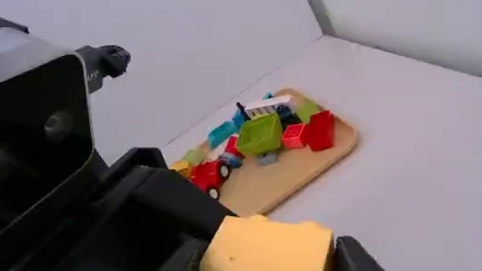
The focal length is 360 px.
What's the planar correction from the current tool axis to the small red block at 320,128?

right 2.7 inches, then down 5.9 inches

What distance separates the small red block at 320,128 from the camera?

20.1 inches

